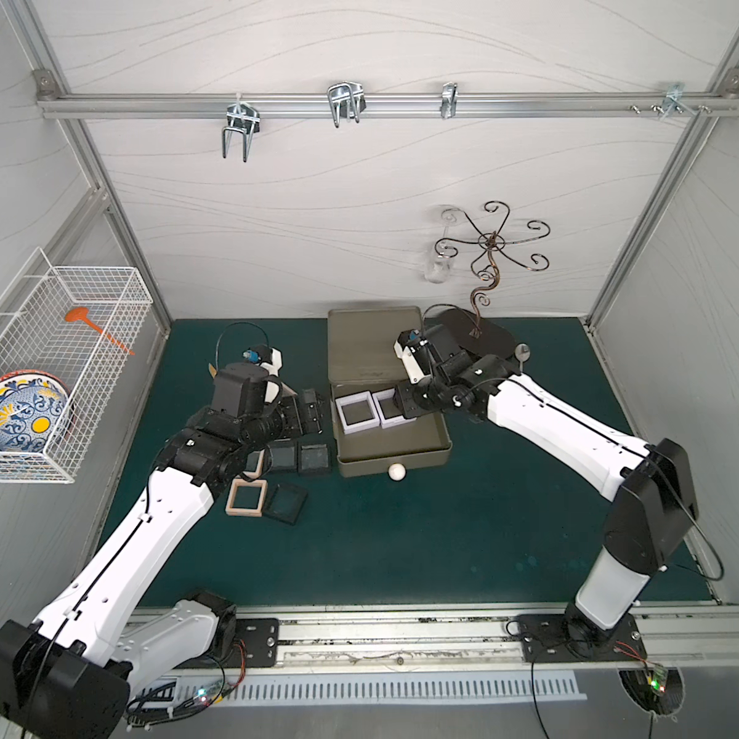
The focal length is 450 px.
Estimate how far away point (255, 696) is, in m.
0.710
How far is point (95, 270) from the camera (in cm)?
77.2
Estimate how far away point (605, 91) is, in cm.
83.4
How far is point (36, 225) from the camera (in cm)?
77.7
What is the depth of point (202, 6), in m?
0.738
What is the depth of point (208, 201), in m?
0.991
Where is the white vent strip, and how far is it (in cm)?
(162, 691), 73.1 cm
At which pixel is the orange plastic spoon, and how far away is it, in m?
(78, 314), 0.794 m
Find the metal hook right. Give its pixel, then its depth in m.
(674, 96), 0.780 m
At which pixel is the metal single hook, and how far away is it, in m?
(449, 101), 0.799 m
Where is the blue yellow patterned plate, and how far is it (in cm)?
(18, 410), 63.3 cm
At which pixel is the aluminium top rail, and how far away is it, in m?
(449, 101), 0.799 m
